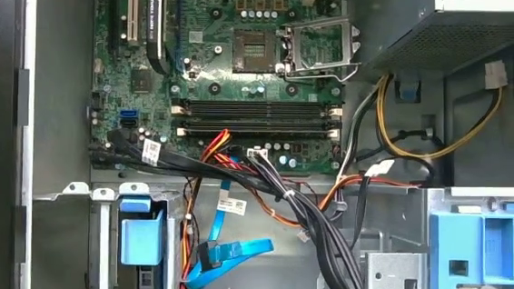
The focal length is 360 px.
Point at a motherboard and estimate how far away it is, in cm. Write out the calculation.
Location: (216, 39)
Edge pixels: (94, 52), (353, 63)
Span in pixels = sqrt((353 - 94)**2 + (63 - 52)**2) = 259 px
Physical span ~ 24.6 cm
Depth = focal length * physical span / span in pixels = 360 * 24.6 / 259 = 34.2 cm
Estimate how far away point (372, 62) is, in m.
0.307
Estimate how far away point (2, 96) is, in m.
0.193
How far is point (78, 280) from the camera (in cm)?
32.7
